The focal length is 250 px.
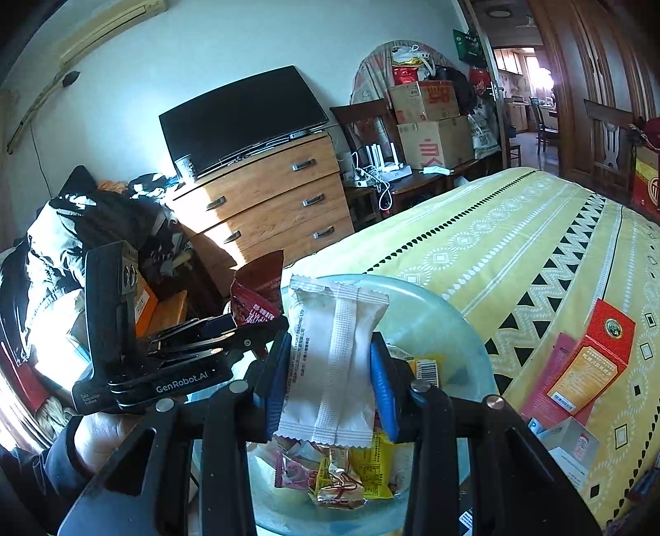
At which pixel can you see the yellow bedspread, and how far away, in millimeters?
[515, 231], 546 millimeters

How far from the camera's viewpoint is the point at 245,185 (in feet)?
3.35

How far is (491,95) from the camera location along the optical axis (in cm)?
136.7

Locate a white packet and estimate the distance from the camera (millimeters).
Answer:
(332, 362), 110 millimeters

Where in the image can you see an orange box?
(591, 362)

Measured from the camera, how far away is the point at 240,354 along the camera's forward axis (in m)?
0.15

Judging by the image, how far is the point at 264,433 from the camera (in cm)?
6.7

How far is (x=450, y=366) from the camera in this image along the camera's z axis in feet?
0.84

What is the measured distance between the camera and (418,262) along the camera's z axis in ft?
1.82

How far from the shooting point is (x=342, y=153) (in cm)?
143.4

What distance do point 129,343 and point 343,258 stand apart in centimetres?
54.6

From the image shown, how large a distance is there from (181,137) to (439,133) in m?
1.45

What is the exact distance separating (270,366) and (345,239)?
624 mm

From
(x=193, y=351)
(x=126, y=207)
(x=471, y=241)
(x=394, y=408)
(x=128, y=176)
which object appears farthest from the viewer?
(x=128, y=176)

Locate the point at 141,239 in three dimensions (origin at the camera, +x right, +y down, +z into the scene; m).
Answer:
(-0.847, -0.135, 0.908)

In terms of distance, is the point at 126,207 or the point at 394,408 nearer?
the point at 394,408

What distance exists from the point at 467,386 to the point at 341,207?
1143 millimetres

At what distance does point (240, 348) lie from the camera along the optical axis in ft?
0.50

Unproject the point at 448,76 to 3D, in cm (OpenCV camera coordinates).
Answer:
(87.2, -141.7, 131.6)

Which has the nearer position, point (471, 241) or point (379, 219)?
point (471, 241)
